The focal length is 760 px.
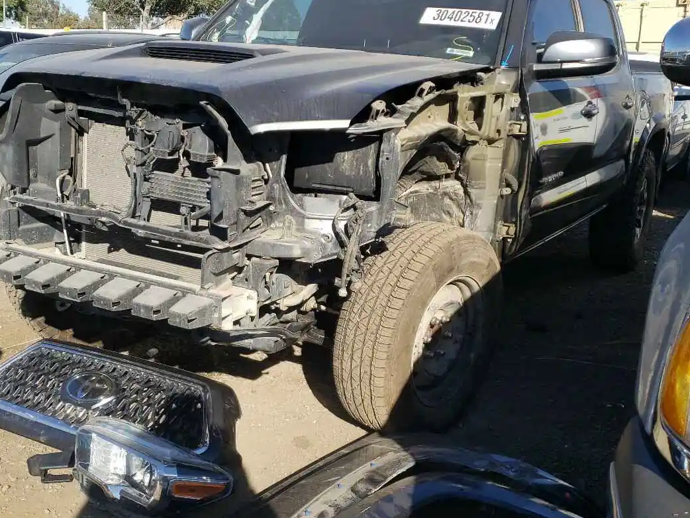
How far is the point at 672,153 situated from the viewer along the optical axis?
8.12 meters

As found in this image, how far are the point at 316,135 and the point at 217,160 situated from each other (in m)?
0.42

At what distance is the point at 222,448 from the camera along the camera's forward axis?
2.79 meters

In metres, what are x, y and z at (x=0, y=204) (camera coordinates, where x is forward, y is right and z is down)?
(3.15, -1.45, -0.23)

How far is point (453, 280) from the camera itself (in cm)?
310

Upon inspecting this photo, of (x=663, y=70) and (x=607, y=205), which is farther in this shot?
(x=607, y=205)

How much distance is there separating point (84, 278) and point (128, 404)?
508 millimetres

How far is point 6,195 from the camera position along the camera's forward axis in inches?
125

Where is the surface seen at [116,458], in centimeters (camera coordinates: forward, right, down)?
(244, -74, 65)

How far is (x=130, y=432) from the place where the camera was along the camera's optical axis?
256 centimetres

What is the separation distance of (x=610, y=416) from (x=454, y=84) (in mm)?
1644

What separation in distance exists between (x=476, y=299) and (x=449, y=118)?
786 mm

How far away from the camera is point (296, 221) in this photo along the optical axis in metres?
2.81

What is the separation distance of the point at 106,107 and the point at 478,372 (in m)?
1.92

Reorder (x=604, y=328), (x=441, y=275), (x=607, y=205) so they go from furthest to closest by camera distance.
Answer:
(x=607, y=205) → (x=604, y=328) → (x=441, y=275)

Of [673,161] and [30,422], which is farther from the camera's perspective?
[673,161]

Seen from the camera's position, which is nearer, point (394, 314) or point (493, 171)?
point (394, 314)

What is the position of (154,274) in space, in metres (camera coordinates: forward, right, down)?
(2.88, -0.73, 0.06)

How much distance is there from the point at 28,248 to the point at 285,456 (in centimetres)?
136

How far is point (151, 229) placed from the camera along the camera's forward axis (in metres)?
2.78

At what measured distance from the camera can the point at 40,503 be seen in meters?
2.68

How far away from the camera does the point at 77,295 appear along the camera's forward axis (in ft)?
9.19

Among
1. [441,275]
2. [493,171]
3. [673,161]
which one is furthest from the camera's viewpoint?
[673,161]
